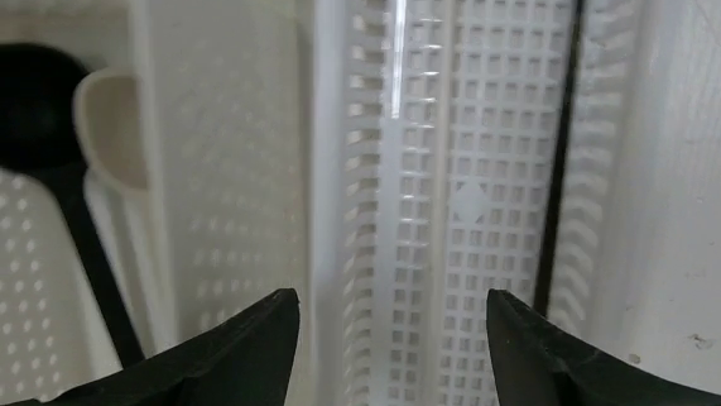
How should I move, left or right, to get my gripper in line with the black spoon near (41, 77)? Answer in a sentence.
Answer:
The side of the gripper that the black spoon near (41, 77) is on is the left.
